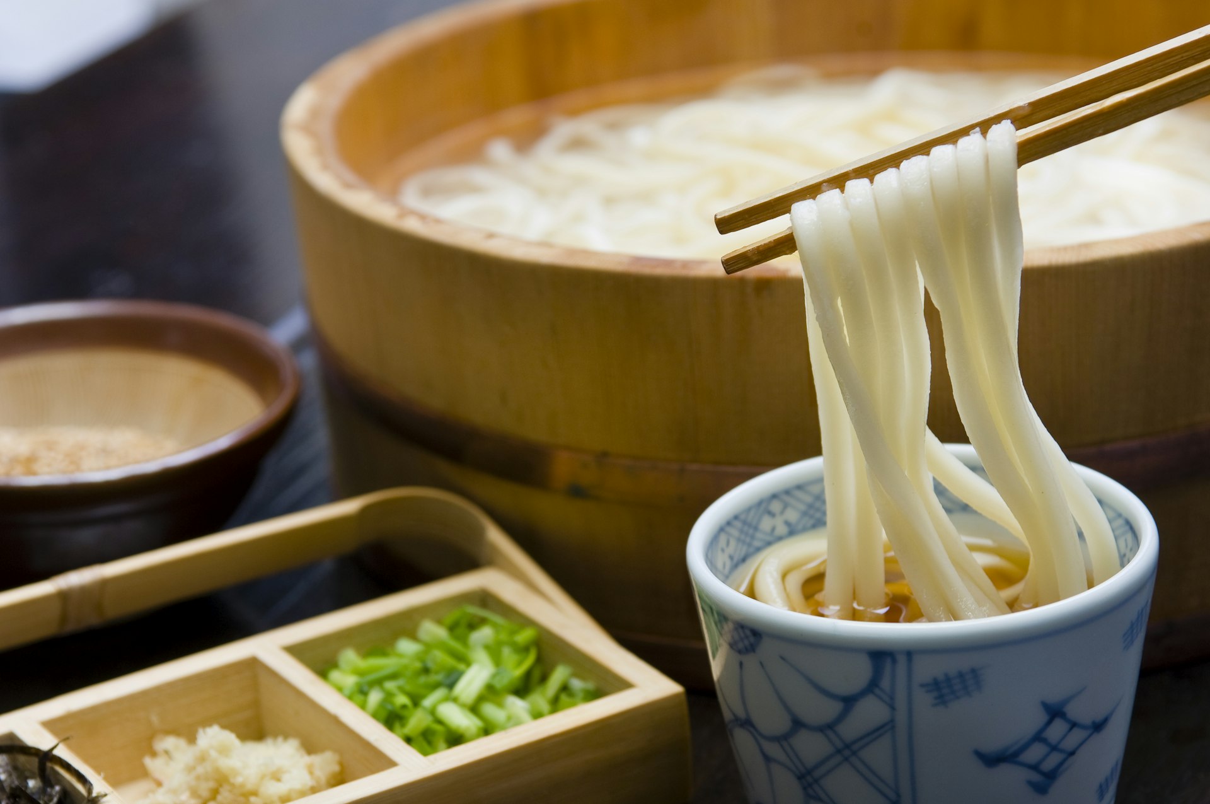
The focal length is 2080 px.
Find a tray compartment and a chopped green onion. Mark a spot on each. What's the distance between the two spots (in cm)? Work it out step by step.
Tray compartment: at (437, 606), depth ≈ 42.1 cm
Chopped green onion: at (456, 681), depth ≈ 39.5 cm
Offset in the image plane ≈ 1.3 cm
Depth offset = 42.1 − 39.5 = 2.6 cm
Distance = √(offset in the image plane² + depth offset²) = √(1.3² + 2.6²) = 2.9 cm
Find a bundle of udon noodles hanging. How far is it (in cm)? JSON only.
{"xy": [891, 406], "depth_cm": 33.4}
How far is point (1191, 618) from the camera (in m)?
0.417
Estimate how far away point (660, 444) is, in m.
0.413
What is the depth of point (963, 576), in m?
0.340
